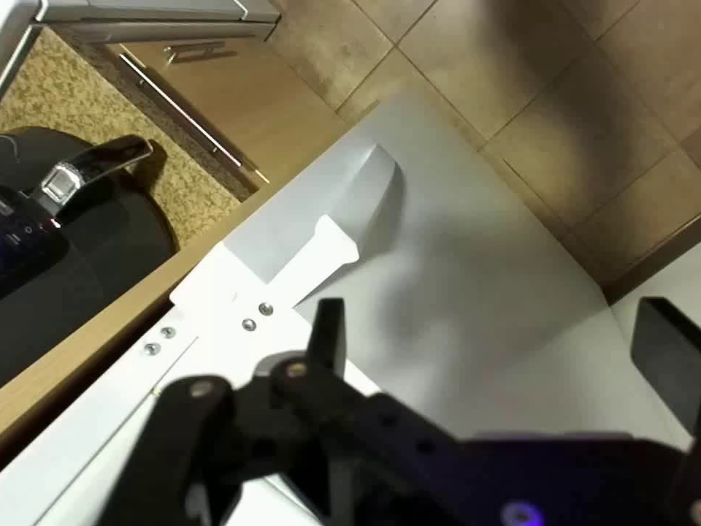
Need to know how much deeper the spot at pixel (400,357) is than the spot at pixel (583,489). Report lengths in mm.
341
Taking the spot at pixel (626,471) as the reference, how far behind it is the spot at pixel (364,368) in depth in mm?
294
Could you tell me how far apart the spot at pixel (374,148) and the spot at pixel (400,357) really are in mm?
330
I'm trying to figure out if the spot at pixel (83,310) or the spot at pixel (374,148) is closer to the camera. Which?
spot at pixel (83,310)
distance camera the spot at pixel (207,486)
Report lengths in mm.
92
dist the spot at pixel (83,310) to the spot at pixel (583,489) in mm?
567
